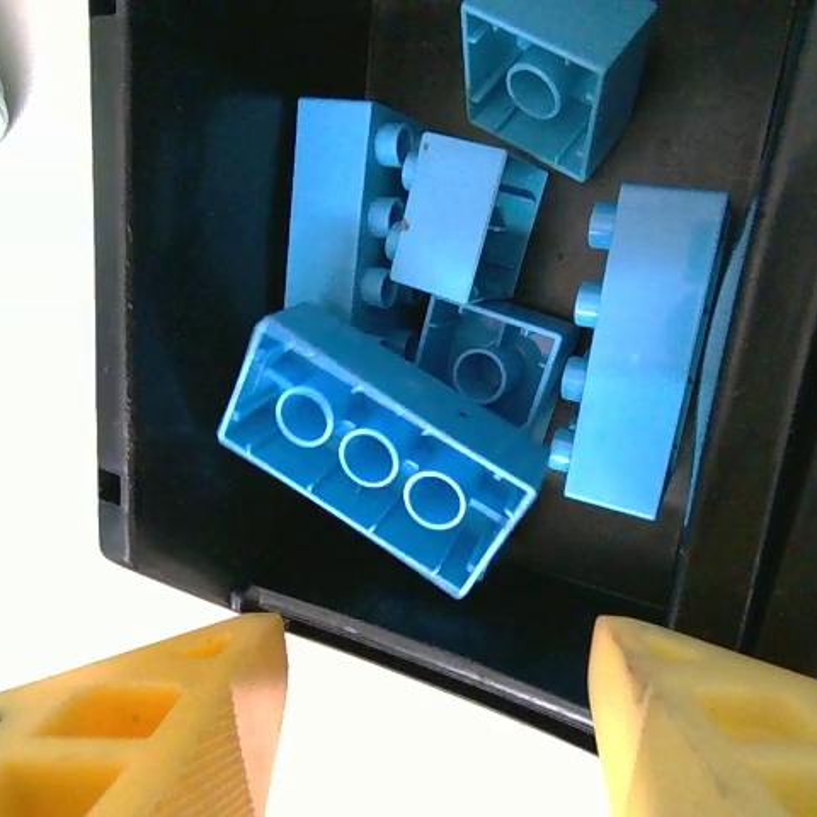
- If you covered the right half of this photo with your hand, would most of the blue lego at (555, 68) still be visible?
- No.
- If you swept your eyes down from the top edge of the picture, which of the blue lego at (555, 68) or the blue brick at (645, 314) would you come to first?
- The blue lego.
